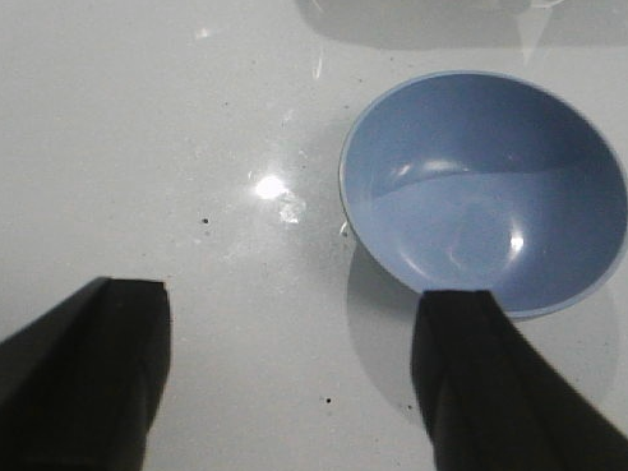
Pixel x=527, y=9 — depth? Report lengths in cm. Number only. 42.3
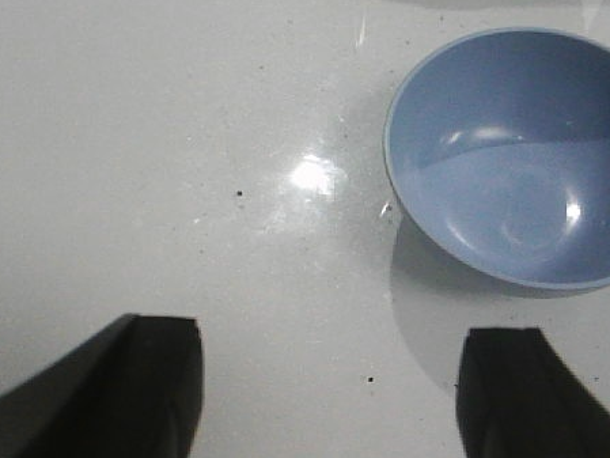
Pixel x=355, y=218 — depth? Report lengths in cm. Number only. 33.8
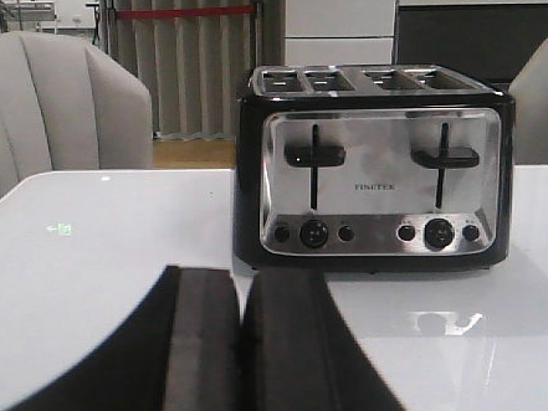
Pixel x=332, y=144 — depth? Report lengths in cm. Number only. 55.0
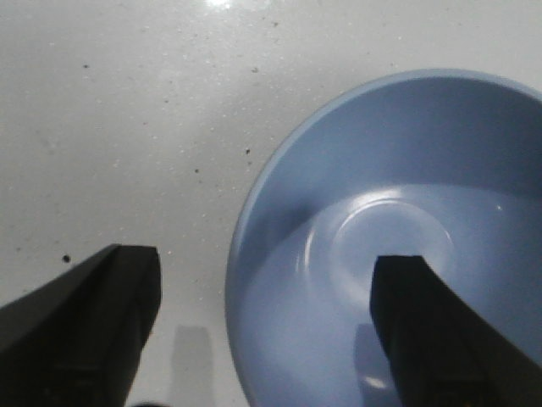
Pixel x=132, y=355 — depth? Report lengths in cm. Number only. 8.7
